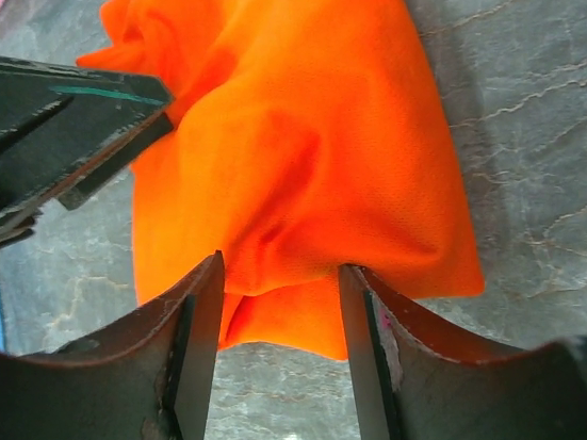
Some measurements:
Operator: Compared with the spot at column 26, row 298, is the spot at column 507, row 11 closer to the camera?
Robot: Yes.
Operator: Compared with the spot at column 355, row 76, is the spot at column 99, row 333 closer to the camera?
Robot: Yes.
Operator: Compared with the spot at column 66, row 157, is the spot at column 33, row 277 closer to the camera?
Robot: No.
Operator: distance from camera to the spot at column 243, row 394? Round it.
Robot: ~23 cm.
